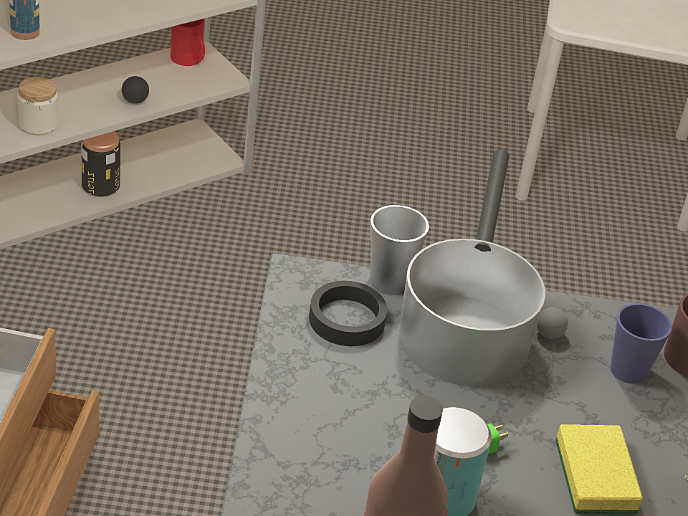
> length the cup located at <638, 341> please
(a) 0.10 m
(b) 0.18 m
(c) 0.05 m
a
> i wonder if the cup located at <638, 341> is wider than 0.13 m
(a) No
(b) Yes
a
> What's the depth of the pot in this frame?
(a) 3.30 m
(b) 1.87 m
b
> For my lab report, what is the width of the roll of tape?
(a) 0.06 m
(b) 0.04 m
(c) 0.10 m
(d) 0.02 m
c
